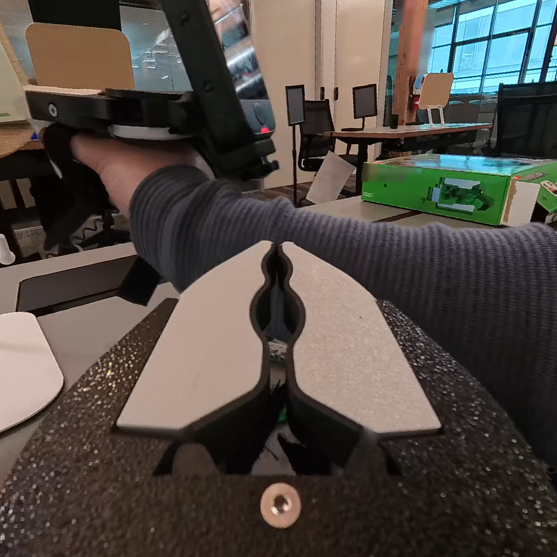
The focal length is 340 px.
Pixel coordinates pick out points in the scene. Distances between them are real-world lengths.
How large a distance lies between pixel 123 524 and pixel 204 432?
0.019 metres

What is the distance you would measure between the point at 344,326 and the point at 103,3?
5.302ft

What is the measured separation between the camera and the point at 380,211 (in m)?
0.623

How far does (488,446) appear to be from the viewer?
0.205ft

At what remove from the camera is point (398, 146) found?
2.457 metres

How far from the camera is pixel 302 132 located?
3.289 meters

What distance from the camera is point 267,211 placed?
17.0 centimetres

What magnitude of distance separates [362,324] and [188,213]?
116mm

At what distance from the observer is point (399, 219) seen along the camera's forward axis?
576 mm

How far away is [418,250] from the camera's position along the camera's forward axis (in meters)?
0.157

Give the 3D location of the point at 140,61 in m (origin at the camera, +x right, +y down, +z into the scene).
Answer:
(-1.338, -2.114, 3.221)

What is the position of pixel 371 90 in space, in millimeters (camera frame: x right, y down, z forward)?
(973, -1983, 3502)

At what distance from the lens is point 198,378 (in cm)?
7.4

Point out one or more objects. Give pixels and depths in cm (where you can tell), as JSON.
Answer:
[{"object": "grey tabletop", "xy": [83, 360]}, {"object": "dark ribbed sleeve", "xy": [442, 285], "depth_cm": 15.0}, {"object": "green cardboard lego box", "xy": [472, 184], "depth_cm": 51.9}]

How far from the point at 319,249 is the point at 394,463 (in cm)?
11.1

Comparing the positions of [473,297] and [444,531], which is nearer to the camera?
[444,531]
